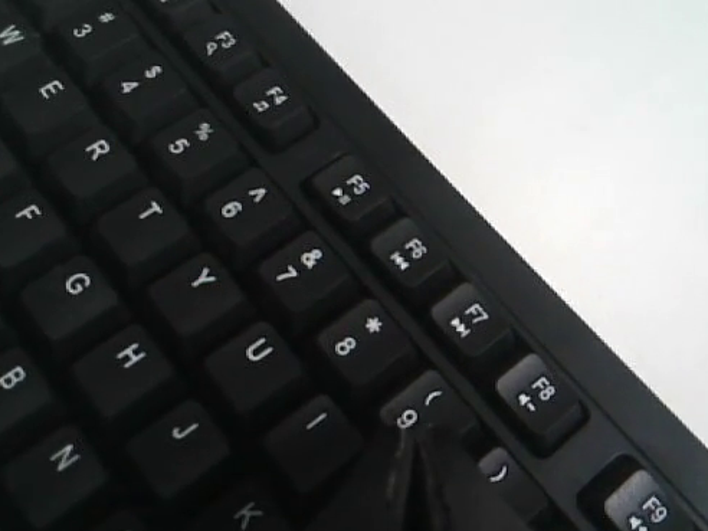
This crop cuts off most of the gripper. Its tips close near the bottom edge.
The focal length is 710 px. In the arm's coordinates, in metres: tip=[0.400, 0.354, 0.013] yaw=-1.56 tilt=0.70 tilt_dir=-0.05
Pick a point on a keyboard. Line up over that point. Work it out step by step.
Keyboard: at (163, 288)
Spot straight below the gripper: (410, 518)
Offset right in the image: about -0.049 m
Offset up in the image: about 0.044 m
Image right, in the arm's axes = (cos(yaw), sin(yaw)) = (cos(-1.56), sin(-1.56)) = (0.011, -1.000)
Image up, in the arm's axes = (-sin(yaw), cos(yaw)) = (1.000, 0.011)
Move = offset right * image right + offset up * image up = -0.049 * (0.011, -1.000) + 0.044 * (1.000, 0.011) = (0.043, 0.049) m
New position = tip + move = (0.400, 0.354) + (0.043, 0.049) = (0.443, 0.403) m
Length of the move = sqrt(0.043^2 + 0.049^2) = 0.065 m
Lined up to begin with (within 0.02 m)? 0.065 >= 0.02, so no
